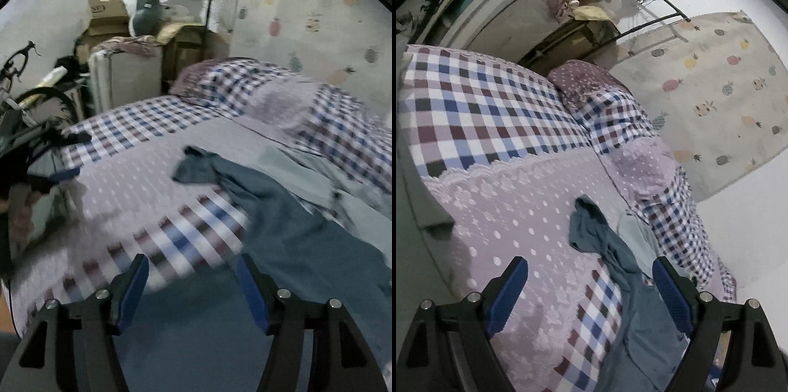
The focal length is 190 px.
<question>How far from the camera would you say the dark teal garment near (287,241) is? Give it in m.</question>
<answer>0.265</answer>
<question>How far from the camera would you say the point at (284,261) is? Give it in m.</question>
<answer>0.234</answer>
<question>How far from the camera would you say the bed near (136,187) is? Give it in m.</question>
<answer>0.330</answer>
<question>How far from the camera would you say the point at (327,157) is? Give it in m.</question>
<answer>0.450</answer>
<question>How far from the camera would you say the point at (98,77) is? Give it in m.</question>
<answer>0.825</answer>
<question>How far from the camera would you say the point at (170,238) is? Give it in m.</question>
<answer>0.260</answer>
<question>Is the separation between the point at (97,200) and the camera under 0.2 m?</question>
<answer>no</answer>
<question>From this vantage point, how far off is the point at (189,152)? Give it in m.</question>
<answer>0.411</answer>
